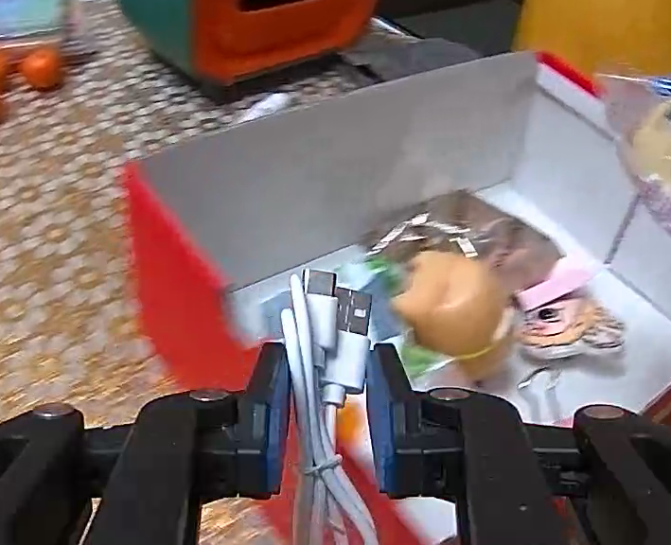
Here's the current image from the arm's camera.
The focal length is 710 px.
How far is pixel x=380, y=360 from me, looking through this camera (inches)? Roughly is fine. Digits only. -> 5
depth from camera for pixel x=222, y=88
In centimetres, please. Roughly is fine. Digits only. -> 56
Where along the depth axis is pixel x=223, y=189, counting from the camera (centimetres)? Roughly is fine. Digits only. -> 35
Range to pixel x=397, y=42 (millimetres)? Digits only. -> 653
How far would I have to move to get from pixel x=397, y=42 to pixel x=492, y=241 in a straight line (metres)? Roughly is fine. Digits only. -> 0.33
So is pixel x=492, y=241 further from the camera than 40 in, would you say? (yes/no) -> No.
